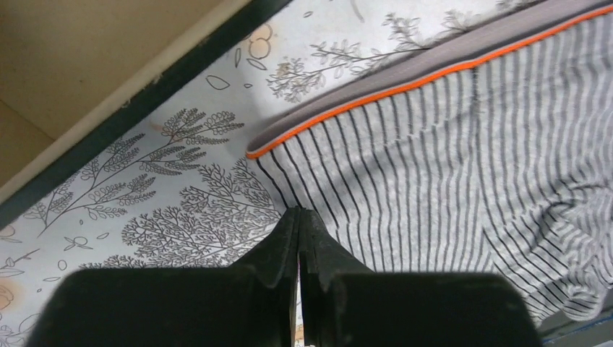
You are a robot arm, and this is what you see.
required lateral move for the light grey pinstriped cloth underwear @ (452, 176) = right
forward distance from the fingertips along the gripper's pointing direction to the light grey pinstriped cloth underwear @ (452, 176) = 1.1 inches
